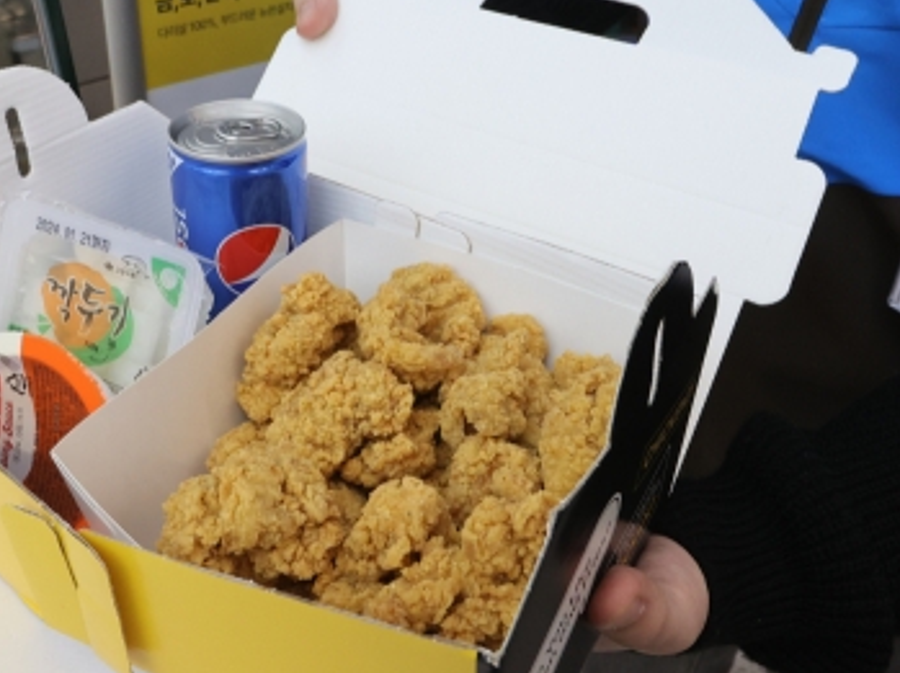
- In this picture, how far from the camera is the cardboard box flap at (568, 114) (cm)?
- 49.1 cm
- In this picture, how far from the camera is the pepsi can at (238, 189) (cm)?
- 45.2 cm
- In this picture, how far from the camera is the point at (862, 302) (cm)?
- 54.0 cm
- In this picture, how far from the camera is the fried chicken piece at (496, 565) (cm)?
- 36.8 cm
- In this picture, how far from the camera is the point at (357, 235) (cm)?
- 49.7 cm
